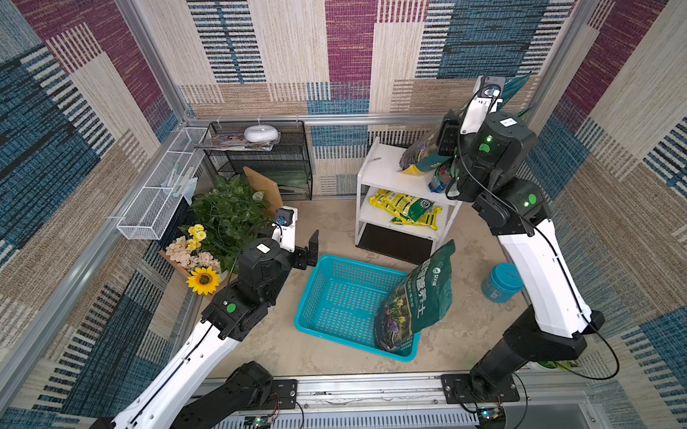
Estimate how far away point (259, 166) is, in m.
1.123
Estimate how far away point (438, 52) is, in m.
0.806
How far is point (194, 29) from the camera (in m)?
0.748
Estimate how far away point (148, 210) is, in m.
0.729
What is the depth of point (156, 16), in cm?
72.7
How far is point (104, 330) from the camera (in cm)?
63.6
